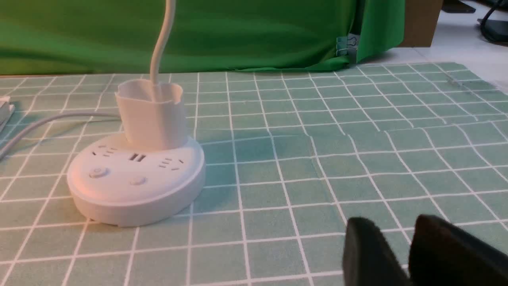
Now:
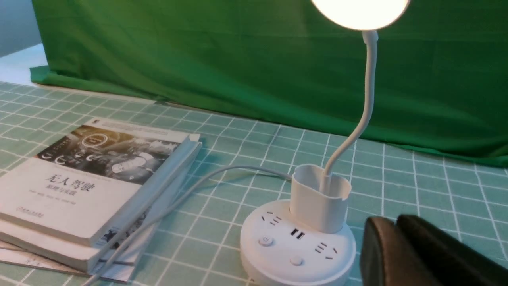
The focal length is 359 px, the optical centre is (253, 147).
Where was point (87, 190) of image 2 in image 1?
out of view
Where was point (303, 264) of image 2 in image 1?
[146, 182]
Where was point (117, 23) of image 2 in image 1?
out of view
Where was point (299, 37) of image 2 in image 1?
out of view
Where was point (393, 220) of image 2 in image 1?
[242, 129]
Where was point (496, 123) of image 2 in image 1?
[318, 30]
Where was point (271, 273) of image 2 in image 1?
[108, 201]
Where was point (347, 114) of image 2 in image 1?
[183, 49]
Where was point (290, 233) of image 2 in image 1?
[129, 159]
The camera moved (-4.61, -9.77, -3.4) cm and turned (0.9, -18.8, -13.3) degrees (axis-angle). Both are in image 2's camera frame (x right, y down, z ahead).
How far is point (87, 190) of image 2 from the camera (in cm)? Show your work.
Same point in image 1: out of view, so can't triangulate
Depth by eye ≈ 46.6 cm
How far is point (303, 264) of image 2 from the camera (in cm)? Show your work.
Same point in image 1: (146, 182)
Lens distortion: small
Without the rotation = (146, 182) rotated by (-0.9, 18.8, 13.3) degrees = (260, 175)
Disparity in y = 175 - 264 = -89 px
Pixels from centre = 175 - 147 = 28 px
Depth = (focal length * move down - pixels from centre * move ahead) / disparity = (359 * (-9.77) - 28 * (-3.4)) / (-89) = (-3507.43 - (-95.2)) / (-89) = -3412.23 / (-89) = 38.3 cm
